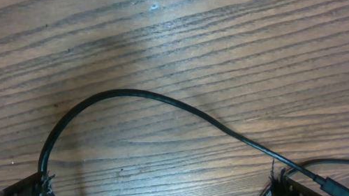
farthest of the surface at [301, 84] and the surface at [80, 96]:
The surface at [301, 84].
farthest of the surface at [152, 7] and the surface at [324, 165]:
The surface at [324, 165].
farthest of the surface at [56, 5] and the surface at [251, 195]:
The surface at [251, 195].
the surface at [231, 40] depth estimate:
18.5 cm.
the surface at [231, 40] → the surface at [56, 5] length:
13.2 cm.
